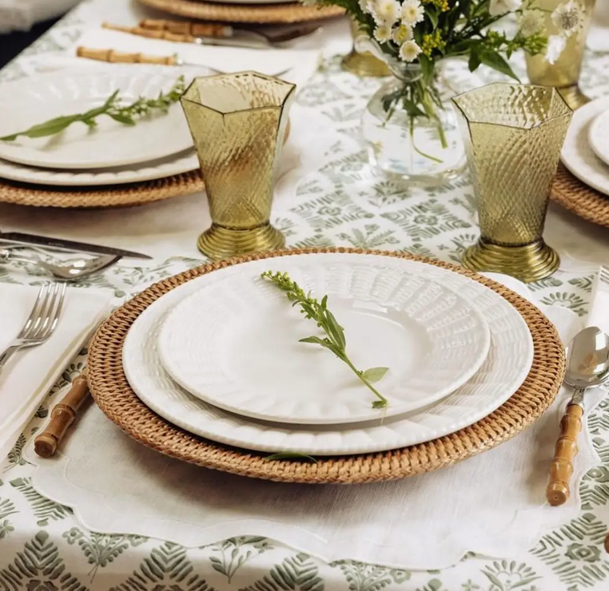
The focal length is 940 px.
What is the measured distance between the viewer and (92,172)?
1116 mm

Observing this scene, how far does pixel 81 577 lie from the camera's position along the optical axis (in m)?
0.65

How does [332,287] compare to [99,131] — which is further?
[99,131]

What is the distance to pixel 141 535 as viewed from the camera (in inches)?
25.7

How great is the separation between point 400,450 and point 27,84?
937mm

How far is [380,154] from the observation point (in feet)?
3.98

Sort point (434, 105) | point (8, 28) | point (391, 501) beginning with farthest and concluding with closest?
point (8, 28), point (434, 105), point (391, 501)

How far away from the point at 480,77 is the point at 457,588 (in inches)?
42.1

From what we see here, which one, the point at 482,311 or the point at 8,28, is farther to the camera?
the point at 8,28

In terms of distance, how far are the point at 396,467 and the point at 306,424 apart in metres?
0.08

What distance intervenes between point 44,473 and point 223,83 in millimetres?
539

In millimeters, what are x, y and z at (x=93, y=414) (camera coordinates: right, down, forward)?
(-175, 99, 779)

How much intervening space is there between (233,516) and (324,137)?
78 cm

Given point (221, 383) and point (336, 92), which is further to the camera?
point (336, 92)

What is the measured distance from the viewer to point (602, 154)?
3.50 ft

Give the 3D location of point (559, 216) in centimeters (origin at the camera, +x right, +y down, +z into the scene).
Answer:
(30, -9, 112)

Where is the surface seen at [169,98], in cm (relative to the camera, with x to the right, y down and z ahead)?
(-19, -27, 130)

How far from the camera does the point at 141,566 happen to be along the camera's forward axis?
642mm

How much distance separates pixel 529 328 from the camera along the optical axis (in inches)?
31.2

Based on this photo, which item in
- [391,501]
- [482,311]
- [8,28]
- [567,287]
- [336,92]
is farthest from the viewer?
[8,28]

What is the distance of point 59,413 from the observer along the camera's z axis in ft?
2.49

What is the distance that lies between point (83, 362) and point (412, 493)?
1.12ft

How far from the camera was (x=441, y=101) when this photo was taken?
1.18 meters
